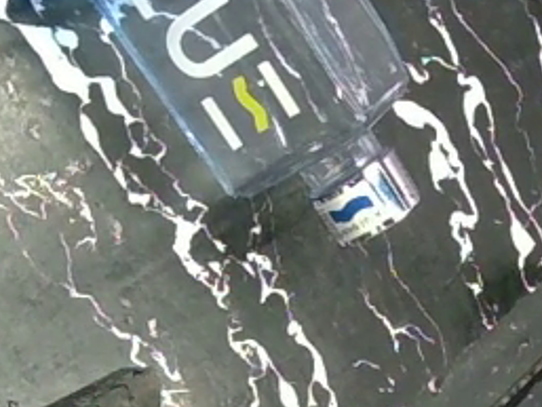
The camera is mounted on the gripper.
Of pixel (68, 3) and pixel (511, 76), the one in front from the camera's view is pixel (68, 3).
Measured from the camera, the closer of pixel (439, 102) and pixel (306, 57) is pixel (306, 57).
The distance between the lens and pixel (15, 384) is 29.7 cm.
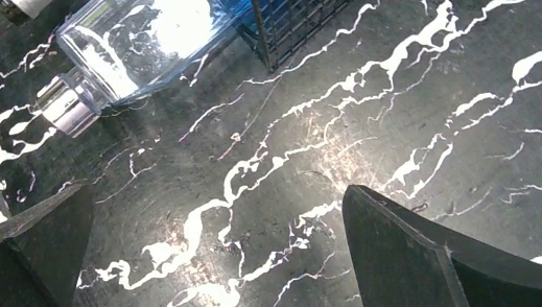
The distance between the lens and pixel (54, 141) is 31.0 cm.
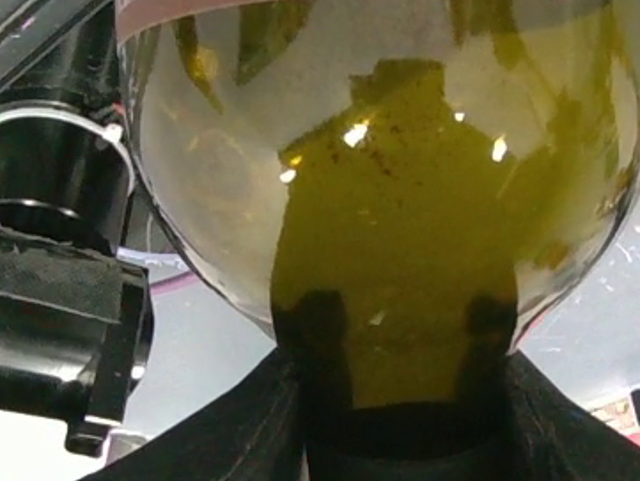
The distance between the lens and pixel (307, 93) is 7.7 cm.
